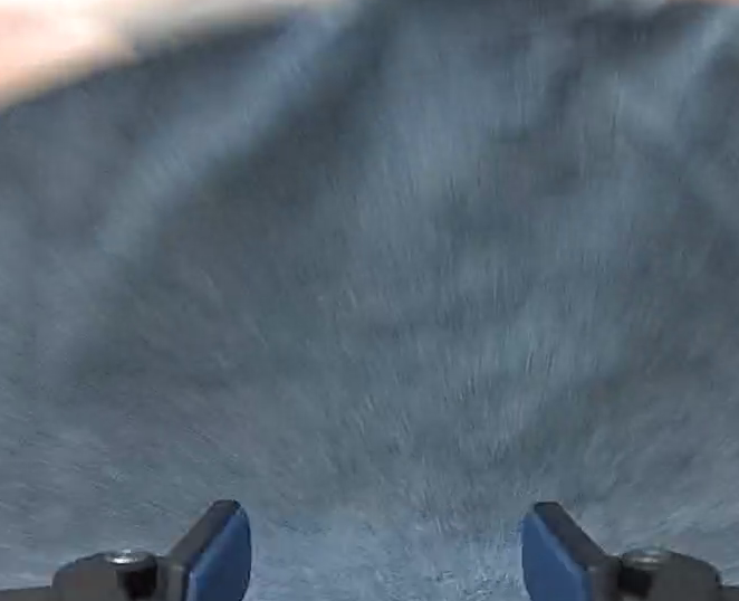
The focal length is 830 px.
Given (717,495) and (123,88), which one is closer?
(717,495)

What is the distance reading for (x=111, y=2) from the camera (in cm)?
32.4

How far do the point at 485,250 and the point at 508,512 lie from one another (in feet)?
0.27

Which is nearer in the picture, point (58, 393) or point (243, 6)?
point (58, 393)

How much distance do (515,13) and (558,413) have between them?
0.476 feet

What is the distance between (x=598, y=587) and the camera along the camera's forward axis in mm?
99

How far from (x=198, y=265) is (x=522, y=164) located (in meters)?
0.11

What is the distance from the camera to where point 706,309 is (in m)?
0.25

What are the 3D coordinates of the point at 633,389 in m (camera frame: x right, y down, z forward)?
(0.079, 0.026, 0.243)

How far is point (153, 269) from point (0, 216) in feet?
0.21

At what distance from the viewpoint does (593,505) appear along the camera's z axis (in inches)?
9.13

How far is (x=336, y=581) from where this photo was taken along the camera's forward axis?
0.750 ft

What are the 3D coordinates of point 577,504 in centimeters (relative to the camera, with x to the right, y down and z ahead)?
(6.0, 5.9, 23.3)

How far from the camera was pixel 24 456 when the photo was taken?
25.0 centimetres

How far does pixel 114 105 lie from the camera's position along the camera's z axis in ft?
0.93

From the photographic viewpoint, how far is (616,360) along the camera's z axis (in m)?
0.25

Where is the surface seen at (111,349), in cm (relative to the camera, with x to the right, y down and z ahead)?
(-8.3, 1.5, 25.9)

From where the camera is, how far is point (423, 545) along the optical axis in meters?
0.23

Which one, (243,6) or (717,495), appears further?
(243,6)

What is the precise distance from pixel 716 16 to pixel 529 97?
0.08m

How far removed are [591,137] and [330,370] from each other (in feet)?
0.38
